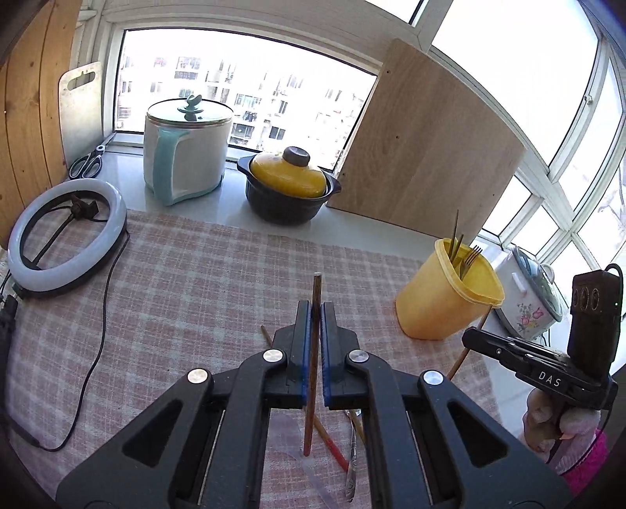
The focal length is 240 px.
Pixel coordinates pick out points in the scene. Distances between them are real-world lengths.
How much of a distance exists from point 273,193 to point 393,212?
0.336 metres

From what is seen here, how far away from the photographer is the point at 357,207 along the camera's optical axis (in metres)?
0.555

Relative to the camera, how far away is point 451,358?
350mm

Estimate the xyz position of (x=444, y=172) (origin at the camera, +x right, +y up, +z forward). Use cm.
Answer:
(32.8, 18.7, 52.2)

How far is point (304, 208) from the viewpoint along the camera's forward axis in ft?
1.348

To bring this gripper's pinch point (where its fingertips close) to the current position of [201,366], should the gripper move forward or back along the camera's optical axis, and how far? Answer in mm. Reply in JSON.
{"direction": "forward", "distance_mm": 92}

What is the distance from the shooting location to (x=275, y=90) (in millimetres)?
464

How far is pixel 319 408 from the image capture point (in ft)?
0.771

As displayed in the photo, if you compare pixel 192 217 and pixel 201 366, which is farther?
pixel 192 217

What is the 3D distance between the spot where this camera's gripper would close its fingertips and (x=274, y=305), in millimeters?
198

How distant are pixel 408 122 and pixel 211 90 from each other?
44.6cm

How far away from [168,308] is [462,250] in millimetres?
446

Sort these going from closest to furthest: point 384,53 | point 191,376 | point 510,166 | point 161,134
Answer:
point 191,376
point 161,134
point 384,53
point 510,166

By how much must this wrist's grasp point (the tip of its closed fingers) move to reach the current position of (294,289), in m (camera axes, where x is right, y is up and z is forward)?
(-0.028, -0.027, 0.217)

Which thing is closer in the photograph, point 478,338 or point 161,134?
point 478,338

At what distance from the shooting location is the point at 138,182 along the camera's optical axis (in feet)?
1.234

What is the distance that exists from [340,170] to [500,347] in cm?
43.8

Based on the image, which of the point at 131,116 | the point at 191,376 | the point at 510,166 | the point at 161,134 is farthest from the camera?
the point at 510,166

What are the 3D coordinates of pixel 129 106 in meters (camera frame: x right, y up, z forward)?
(-0.468, 0.356, 0.398)

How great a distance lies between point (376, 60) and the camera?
36.8cm

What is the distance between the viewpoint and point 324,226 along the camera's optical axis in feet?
1.600

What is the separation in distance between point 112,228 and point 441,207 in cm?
72.4

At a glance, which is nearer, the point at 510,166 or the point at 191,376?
the point at 191,376

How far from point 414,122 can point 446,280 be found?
34.9cm

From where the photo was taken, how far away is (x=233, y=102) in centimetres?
46.7

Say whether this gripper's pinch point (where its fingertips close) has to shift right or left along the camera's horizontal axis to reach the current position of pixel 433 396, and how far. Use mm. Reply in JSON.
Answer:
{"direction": "right", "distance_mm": 36}

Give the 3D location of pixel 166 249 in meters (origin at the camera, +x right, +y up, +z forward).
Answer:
(-0.216, -0.004, 0.306)
